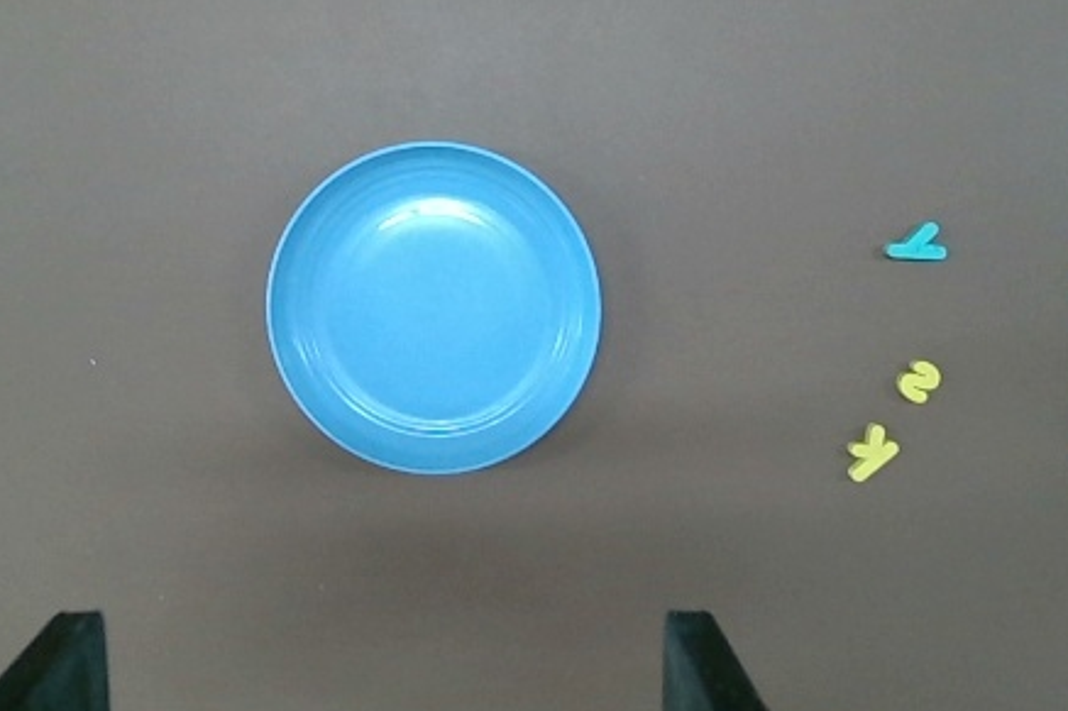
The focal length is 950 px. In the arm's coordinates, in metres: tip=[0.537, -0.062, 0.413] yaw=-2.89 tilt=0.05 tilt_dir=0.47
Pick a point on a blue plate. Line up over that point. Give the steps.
Blue plate: at (431, 289)
Going straight down, the gripper lands at: (467, 309)
Error right in the picture ≈ -0.022 m
Error up in the picture ≈ 0.013 m
Picture right, in the arm's axes = (cos(yaw), sin(yaw)) = (cos(-2.89), sin(-2.89)) = (-0.969, -0.249)
Picture up, in the arm's axes = (-sin(yaw), cos(yaw)) = (0.249, -0.969)
Move = error right · picture right + error up · picture up = -0.022 · (-0.969, -0.249) + 0.013 · (0.249, -0.969) = (0.025, -0.007) m
Target = tip + move = (0.537, -0.062) + (0.025, -0.007) = (0.562, -0.069) m
Length of the move = √(0.025² + (-0.007)²) = 0.026 m
Lined up already (within 0.02 m)? 0.026 ≥ 0.02, so no
